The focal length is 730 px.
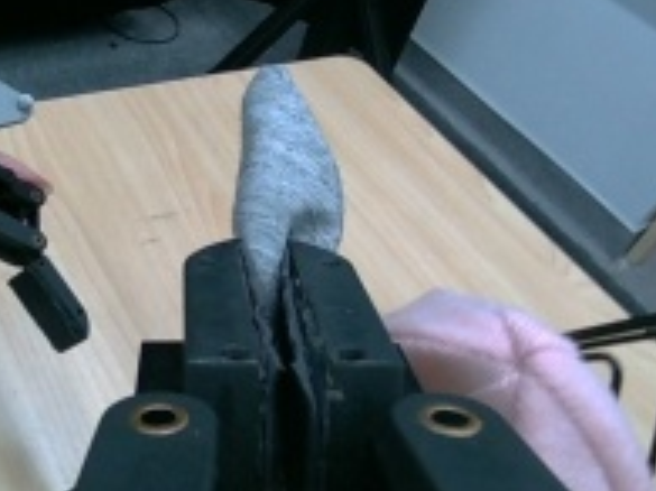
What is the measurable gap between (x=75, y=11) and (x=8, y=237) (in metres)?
1.549

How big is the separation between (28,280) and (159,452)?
25.8cm

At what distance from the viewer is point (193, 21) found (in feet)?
6.099

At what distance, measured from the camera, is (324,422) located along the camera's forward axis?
78mm

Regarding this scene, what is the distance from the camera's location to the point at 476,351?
24.0 centimetres

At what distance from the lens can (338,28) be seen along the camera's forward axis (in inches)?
66.45

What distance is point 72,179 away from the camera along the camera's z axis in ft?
1.650

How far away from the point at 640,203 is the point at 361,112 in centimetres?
107.6

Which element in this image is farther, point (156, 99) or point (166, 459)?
point (156, 99)

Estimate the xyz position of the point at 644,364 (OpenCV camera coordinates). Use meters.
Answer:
(0.211, 0.082, 0.540)

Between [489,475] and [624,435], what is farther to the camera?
[624,435]

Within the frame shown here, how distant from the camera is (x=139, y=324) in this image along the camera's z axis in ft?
1.421

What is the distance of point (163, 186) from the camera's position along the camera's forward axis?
1.722 feet

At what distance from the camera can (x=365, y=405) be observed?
0.078m

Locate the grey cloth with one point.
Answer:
(284, 169)

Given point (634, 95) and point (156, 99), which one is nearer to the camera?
point (156, 99)

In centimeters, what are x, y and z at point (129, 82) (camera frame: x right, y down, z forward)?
(-44.9, -37.0, 160.9)

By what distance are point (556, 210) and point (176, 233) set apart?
4.372 ft
